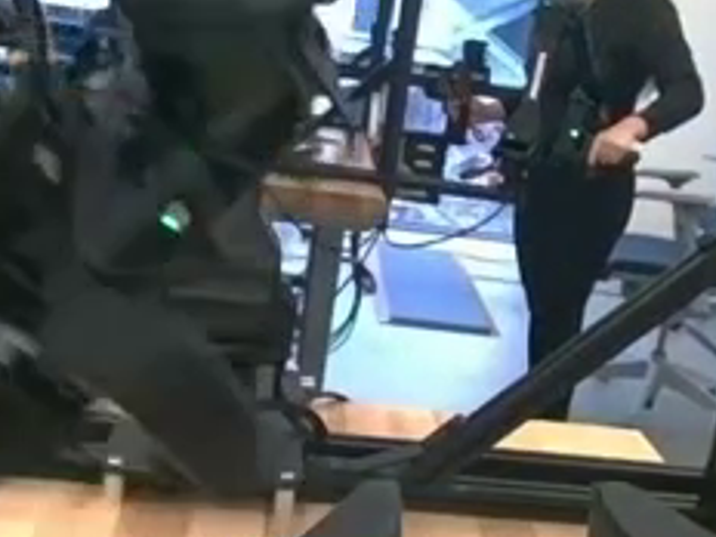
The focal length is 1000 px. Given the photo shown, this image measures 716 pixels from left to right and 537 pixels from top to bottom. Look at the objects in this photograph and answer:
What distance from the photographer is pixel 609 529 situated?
0.094 m

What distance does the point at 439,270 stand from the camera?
3.901 meters

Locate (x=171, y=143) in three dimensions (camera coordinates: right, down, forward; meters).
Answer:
(-0.054, -0.036, 0.299)

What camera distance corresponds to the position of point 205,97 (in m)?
0.295

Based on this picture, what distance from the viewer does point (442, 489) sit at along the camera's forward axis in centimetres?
65.7

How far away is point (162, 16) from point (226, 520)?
0.406 m

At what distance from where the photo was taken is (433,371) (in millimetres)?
3174

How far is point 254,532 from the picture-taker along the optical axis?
60.2 centimetres

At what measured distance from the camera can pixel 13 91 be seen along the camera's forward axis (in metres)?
0.282

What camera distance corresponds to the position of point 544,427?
31.82 inches

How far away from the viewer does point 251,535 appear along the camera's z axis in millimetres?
597

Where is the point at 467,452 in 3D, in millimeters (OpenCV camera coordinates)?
(73, 122, 652)

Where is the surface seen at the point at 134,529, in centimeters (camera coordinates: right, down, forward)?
(-13.3, 15.5, 59.0)
